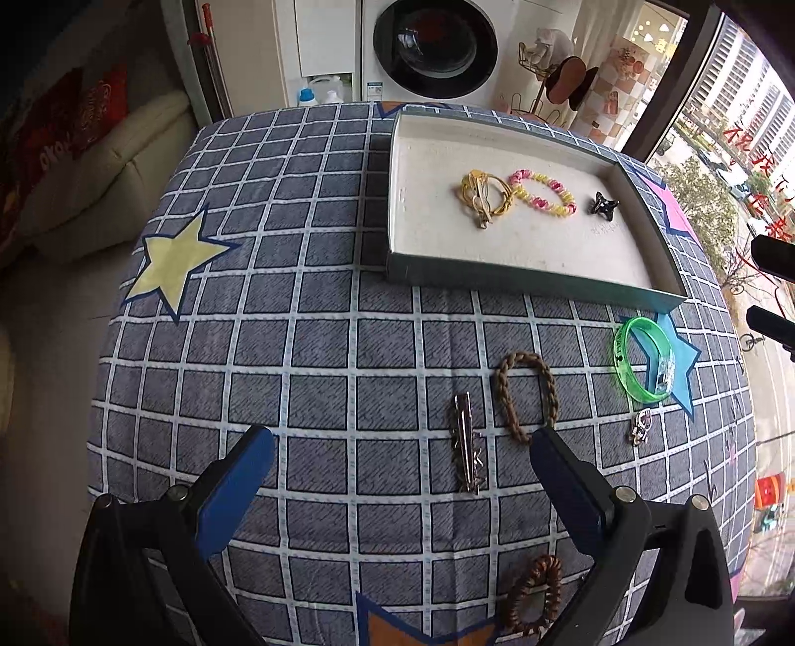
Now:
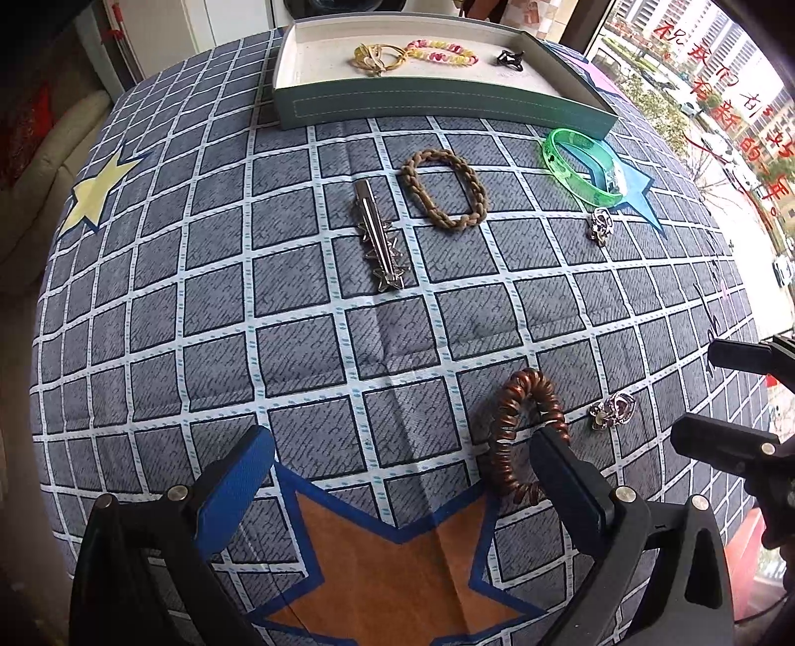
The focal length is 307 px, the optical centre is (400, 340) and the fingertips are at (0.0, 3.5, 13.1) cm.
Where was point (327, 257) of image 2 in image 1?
[423, 455]
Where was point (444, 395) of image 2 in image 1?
[486, 565]
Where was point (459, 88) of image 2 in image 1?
[558, 278]
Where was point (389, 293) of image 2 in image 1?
[466, 494]
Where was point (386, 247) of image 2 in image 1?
[472, 458]
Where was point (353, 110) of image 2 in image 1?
[460, 282]
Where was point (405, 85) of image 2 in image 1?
[512, 271]
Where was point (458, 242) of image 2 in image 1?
[526, 453]
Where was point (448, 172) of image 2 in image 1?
[533, 376]
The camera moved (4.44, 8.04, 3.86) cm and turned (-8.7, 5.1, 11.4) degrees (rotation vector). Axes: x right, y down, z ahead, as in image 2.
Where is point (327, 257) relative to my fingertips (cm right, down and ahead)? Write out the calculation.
Same point in image 1: (423, 455)
Lens distortion: too large to triangulate
Estimated depth: about 14.5 cm
Right of the camera: about -3.6 cm
Down from the camera: about -4.1 cm
From the fingertips = (right, down, depth) - fingertips = (-3.6, -4.1, 14.5) - (0.0, 3.5, 13.1) = (-3.6, -7.6, 1.4) cm
Between the fingers? no
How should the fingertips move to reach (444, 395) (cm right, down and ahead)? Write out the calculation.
Same point in image 1: (486, 565)
Lens distortion: too large to triangulate
Estimated depth: about 13.4 cm
Right of the camera = (x - centre x) * depth / focal length = (444 - 400) * 13.4 / 307 = 1.9 cm
Down from the camera = (y - centre y) * depth / focal length = (395 - 340) * 13.4 / 307 = 2.4 cm
From the fingertips = (right, down, depth) - fingertips = (1.9, 2.4, 13.4) - (0.0, 3.5, 13.1) = (1.9, -1.1, 0.3) cm
Between the fingers? maybe
